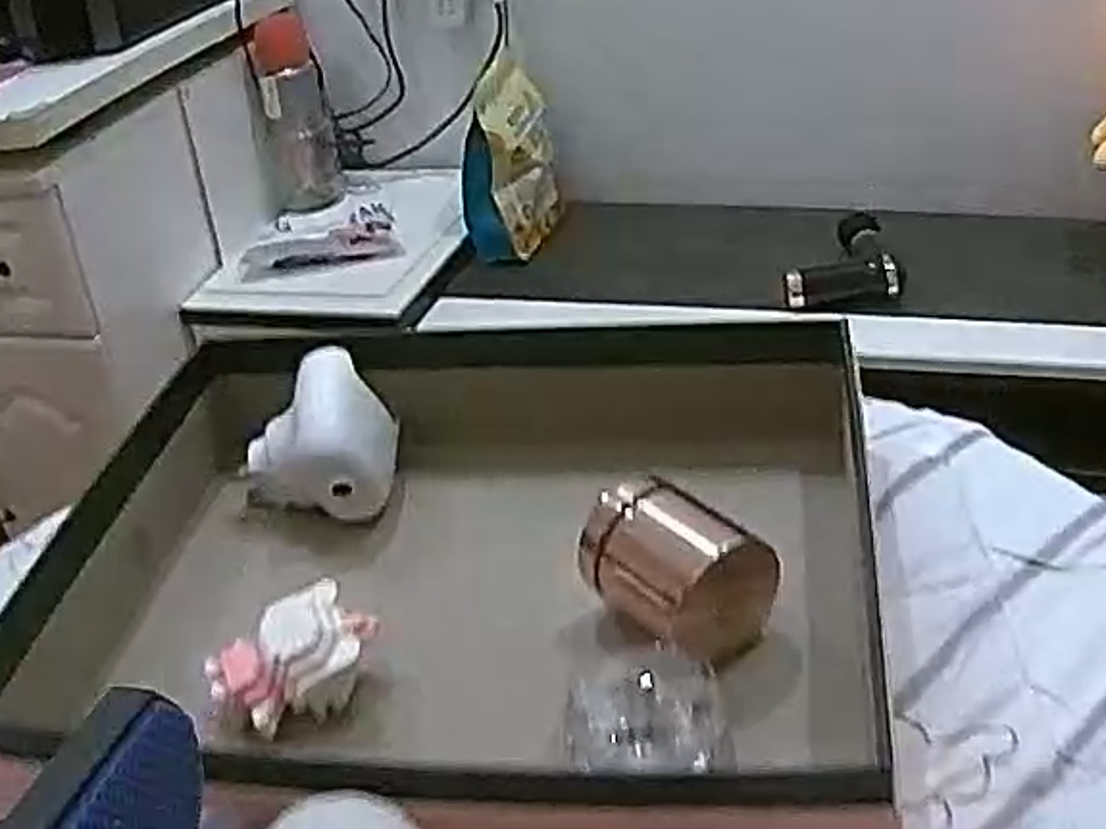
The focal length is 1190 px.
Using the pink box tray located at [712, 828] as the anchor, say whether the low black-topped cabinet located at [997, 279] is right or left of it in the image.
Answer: right
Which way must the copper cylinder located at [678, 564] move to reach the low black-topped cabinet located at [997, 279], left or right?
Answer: right
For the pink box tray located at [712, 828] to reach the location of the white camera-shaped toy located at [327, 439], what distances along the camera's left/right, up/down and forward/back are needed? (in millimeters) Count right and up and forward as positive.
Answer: (-143, 86, 160)
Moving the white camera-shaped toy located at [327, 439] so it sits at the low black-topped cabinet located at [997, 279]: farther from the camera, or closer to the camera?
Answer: farther
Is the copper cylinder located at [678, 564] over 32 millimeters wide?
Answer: yes
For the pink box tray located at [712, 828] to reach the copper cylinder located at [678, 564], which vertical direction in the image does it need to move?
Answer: up
